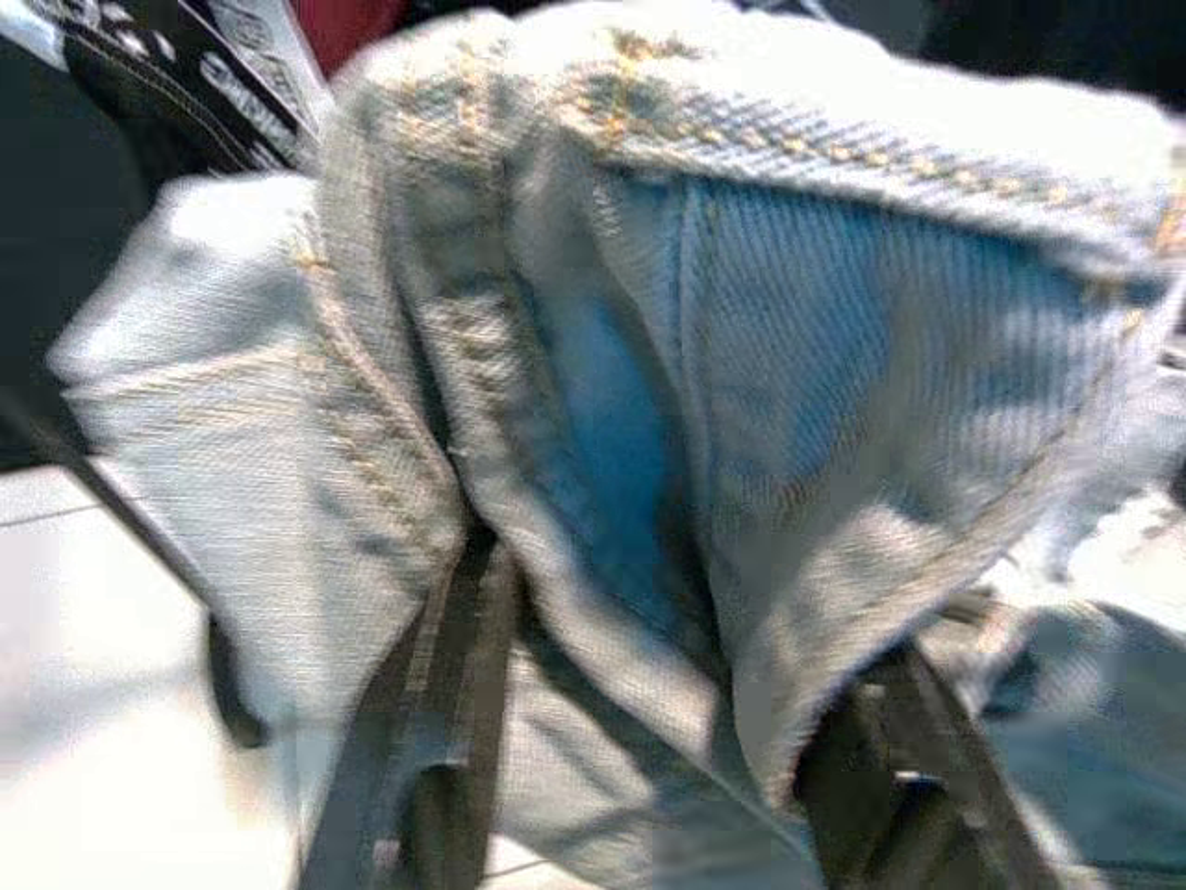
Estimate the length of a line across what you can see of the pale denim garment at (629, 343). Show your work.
True span ≈ 7.6 cm
Edge pixels: (326, 136), (973, 579)
Span in the image = √((973 − 326)² + (579 − 136)²) = 784 px
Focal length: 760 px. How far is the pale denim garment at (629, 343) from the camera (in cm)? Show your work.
Depth = focal length × true span ÷ span in the image = 760 × 7.6 ÷ 784 = 7.4 cm
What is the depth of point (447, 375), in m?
0.086
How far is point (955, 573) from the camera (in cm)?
7.4
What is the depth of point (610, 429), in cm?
9.4
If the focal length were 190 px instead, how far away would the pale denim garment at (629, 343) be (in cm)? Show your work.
Depth = focal length × true span ÷ span in the image = 190 × 7.6 ÷ 784 = 1.8 cm
